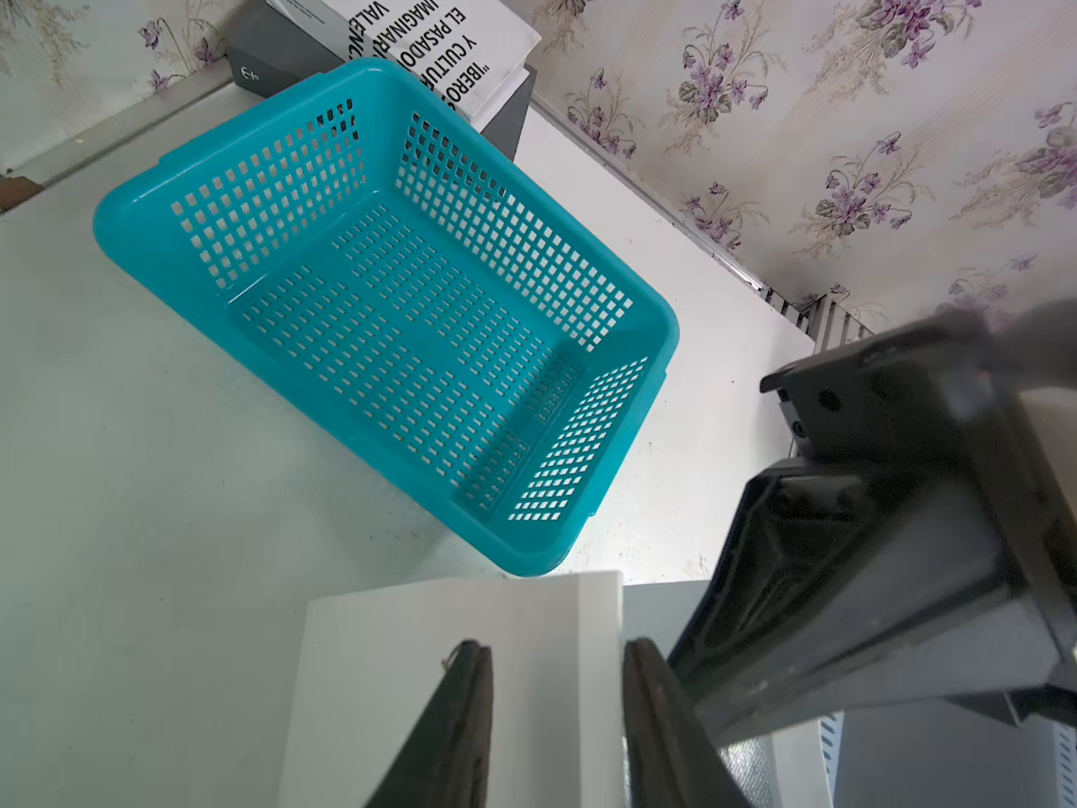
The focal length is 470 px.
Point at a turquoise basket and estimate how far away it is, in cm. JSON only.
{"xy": [336, 232], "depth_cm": 43.9}
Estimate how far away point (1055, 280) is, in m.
0.574
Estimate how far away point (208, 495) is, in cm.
33.7
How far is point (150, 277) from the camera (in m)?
0.272
